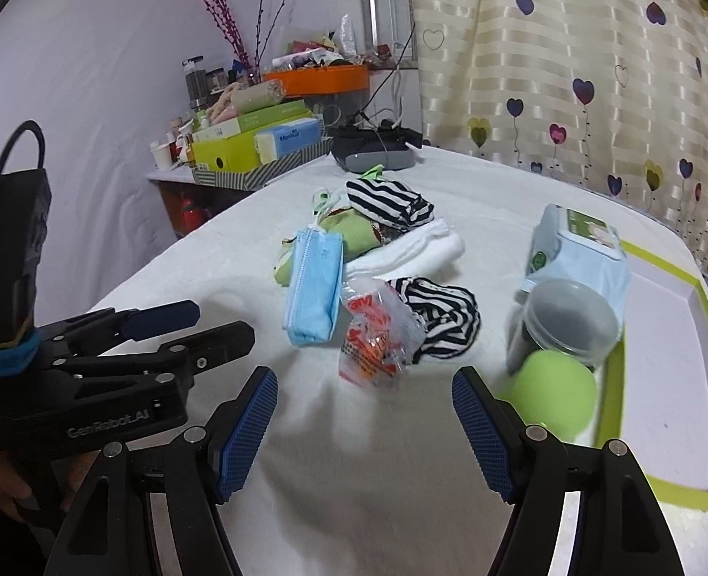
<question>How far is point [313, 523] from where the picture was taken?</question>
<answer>13.1 centimetres</answer>
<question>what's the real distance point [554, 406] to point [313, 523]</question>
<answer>14.0 centimetres</answer>
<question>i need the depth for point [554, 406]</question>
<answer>11.4 centimetres</answer>
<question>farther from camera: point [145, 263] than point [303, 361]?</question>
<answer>yep</answer>
